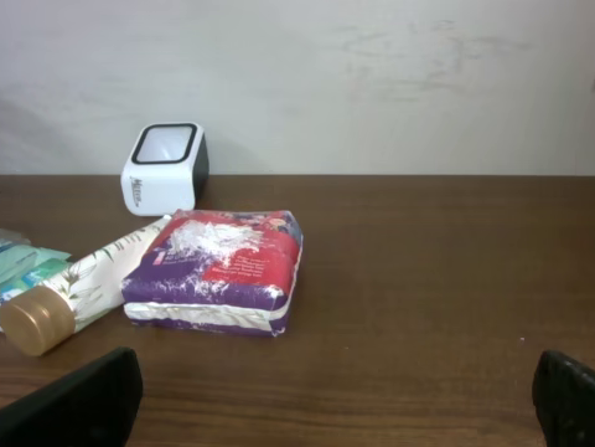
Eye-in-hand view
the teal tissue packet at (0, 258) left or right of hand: left
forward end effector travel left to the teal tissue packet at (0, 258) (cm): 23.6
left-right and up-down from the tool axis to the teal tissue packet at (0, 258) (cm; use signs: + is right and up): -30.1, -10.7
